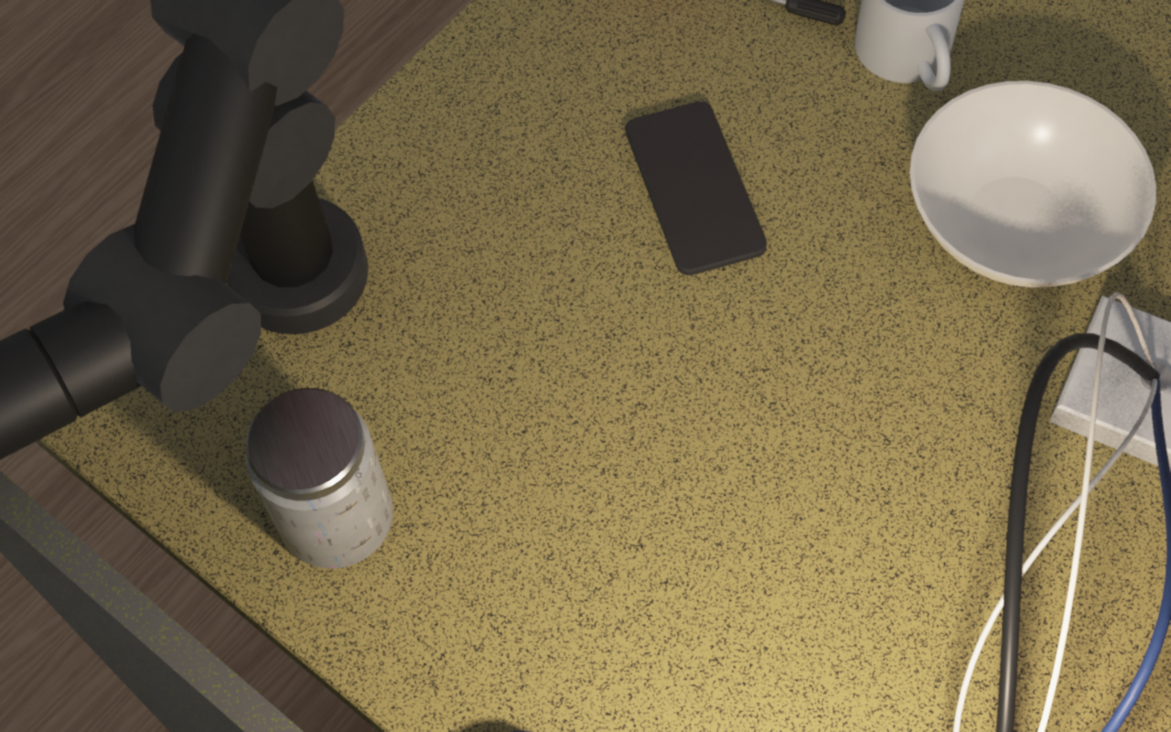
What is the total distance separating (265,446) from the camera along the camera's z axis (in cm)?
103.7

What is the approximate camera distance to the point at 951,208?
1.24 metres

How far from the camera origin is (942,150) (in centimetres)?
124.3

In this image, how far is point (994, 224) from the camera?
124.1cm

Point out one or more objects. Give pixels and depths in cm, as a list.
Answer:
- phone (695, 188): 125.9 cm
- jar (319, 477): 102.6 cm

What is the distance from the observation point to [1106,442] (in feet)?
3.79

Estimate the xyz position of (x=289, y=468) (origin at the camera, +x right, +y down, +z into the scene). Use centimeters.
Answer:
(-18.3, 6.3, 102.9)

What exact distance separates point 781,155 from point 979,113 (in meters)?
0.15

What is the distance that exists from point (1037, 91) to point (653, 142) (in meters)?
0.29

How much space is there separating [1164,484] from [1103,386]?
0.553 feet

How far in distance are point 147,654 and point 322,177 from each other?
17.59 inches

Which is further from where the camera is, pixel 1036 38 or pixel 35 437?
pixel 1036 38

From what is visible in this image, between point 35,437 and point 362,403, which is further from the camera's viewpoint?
point 362,403

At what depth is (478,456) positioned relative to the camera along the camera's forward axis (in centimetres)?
117.0

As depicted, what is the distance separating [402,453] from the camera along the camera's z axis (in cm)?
117.3

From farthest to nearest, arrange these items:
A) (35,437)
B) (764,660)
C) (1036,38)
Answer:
(1036,38) → (764,660) → (35,437)

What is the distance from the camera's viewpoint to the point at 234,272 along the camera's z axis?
120.6 centimetres

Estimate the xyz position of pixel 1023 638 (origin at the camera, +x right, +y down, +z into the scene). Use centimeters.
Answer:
(28.9, 17.9, 109.7)
